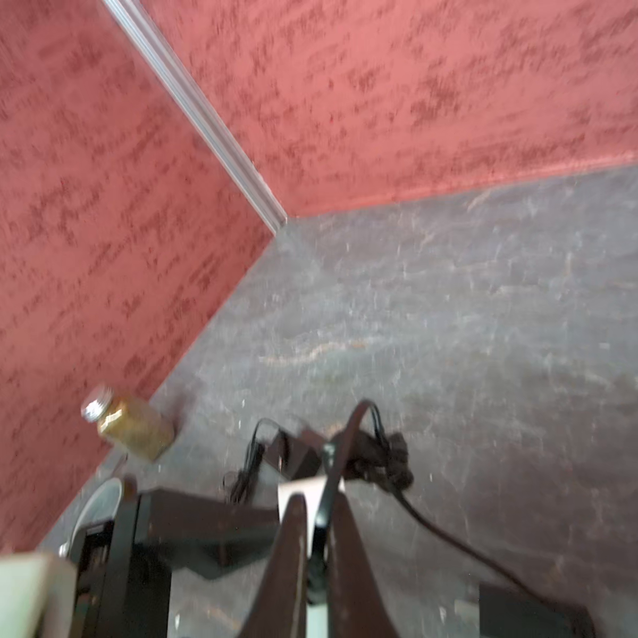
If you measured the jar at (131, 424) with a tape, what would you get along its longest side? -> Roughly 12.2cm.
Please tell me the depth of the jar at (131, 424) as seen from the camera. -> Roughly 46.4cm.
